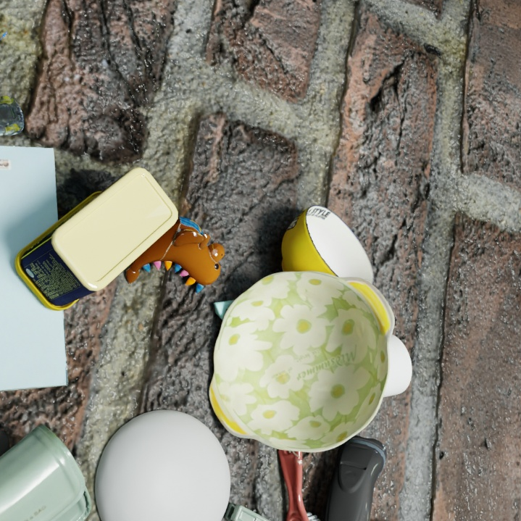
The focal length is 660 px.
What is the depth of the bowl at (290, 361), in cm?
71.5
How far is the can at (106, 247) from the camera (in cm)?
65.5
